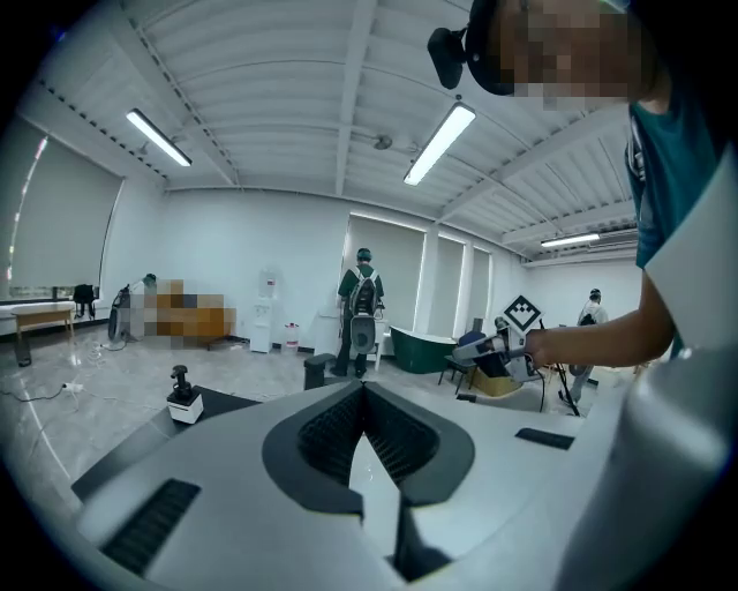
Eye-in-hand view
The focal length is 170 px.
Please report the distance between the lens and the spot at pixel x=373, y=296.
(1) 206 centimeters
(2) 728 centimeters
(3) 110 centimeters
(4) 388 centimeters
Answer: (1)
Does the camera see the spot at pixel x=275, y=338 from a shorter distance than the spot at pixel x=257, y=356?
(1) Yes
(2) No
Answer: (2)
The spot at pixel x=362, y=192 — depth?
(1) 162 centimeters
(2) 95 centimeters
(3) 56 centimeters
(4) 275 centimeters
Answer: (4)
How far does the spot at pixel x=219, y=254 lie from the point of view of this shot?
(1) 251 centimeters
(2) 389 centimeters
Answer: (1)
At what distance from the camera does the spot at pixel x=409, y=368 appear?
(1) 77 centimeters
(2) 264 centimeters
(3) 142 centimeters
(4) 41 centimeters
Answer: (2)
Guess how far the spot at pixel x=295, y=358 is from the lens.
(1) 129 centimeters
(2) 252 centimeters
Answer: (2)
